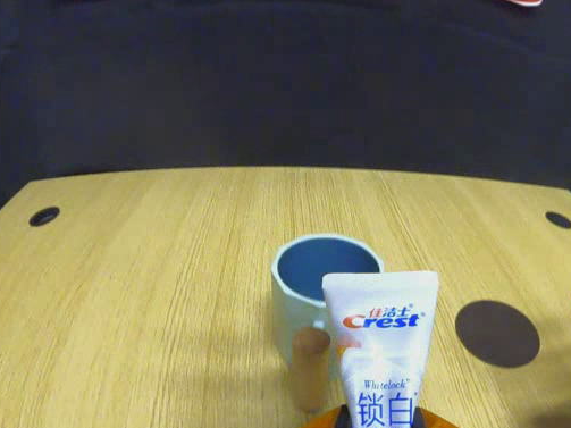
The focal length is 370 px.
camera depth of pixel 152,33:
45.7 centimetres
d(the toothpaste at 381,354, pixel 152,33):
55.9 centimetres
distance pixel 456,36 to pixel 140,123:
50.5 centimetres
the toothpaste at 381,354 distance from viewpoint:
11.8 centimetres
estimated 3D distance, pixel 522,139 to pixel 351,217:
35.8 centimetres
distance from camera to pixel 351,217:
49.0 centimetres
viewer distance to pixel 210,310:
34.6 centimetres
